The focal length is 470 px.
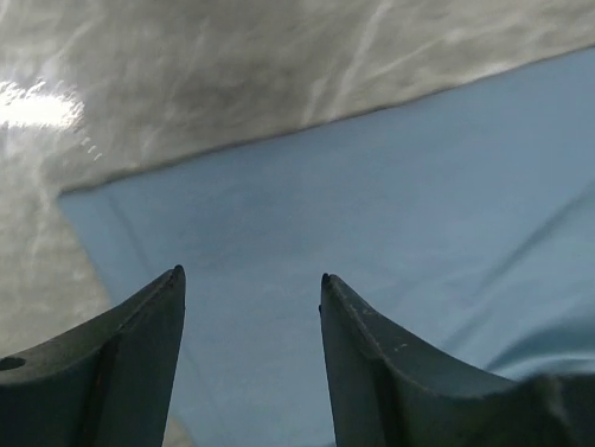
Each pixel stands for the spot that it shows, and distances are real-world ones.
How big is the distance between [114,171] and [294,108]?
0.088 meters

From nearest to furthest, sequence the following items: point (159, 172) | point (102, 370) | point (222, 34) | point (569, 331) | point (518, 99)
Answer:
1. point (102, 370)
2. point (222, 34)
3. point (159, 172)
4. point (518, 99)
5. point (569, 331)

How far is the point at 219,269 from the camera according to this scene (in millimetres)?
254

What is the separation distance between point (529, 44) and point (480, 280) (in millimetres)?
159

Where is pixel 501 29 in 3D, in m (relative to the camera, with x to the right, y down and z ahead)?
(0.101, -0.096, 0.235)

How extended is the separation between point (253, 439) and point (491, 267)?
21.5 cm

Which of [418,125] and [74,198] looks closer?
[74,198]

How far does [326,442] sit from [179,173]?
10.72 inches

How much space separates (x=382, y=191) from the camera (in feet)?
0.864

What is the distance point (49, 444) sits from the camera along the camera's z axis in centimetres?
5.9

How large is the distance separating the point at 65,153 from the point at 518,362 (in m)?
0.386

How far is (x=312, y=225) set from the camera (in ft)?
0.853

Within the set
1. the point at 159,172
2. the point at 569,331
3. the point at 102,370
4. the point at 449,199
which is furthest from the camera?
the point at 569,331

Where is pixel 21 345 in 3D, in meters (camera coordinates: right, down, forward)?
(-0.148, 0.065, 0.238)

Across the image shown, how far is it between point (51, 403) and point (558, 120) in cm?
29.9

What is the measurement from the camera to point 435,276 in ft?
1.036

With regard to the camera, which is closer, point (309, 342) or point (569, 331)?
point (309, 342)

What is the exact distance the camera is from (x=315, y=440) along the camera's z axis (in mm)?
373

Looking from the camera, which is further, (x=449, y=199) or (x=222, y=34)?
(x=449, y=199)

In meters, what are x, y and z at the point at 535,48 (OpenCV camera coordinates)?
(0.123, -0.091, 0.247)

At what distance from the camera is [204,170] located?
22.1cm

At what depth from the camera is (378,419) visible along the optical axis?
0.072 m

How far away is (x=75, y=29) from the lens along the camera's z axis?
173 millimetres
